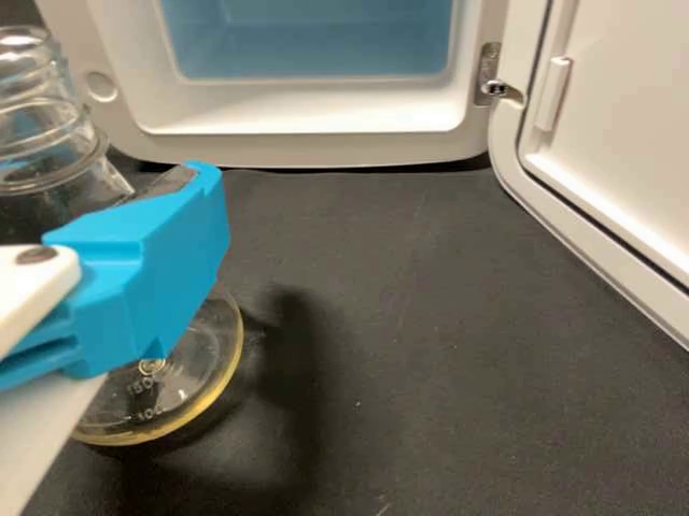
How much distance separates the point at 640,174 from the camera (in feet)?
0.669

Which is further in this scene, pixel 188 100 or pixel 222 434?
pixel 188 100

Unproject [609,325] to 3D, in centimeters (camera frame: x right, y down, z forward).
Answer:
(12.1, 3.0, 21.3)

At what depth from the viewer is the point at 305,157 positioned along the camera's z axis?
0.316m

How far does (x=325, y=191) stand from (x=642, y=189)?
0.171m

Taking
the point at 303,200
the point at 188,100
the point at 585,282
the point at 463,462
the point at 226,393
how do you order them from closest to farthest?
the point at 463,462
the point at 226,393
the point at 585,282
the point at 303,200
the point at 188,100

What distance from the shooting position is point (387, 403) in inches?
7.51

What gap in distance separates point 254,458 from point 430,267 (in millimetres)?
127

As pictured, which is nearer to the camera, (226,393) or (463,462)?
(463,462)

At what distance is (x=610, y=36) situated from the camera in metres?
0.199

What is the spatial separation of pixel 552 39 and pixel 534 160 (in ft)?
0.198

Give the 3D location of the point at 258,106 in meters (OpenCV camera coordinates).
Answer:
(-0.058, -0.108, 0.335)

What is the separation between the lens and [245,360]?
210 mm

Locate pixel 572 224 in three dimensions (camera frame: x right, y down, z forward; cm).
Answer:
(11.8, -1.8, 24.1)

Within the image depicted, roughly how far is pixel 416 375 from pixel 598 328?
0.282ft

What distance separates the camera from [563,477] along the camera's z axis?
166 millimetres

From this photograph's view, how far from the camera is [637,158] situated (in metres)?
0.202

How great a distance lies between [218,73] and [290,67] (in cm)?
5.7

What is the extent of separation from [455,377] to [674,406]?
0.269 ft

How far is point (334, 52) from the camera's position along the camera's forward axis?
39.4 centimetres

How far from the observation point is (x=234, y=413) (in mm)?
192

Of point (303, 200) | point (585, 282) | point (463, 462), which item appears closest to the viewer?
point (463, 462)

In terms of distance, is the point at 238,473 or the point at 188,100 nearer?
the point at 238,473
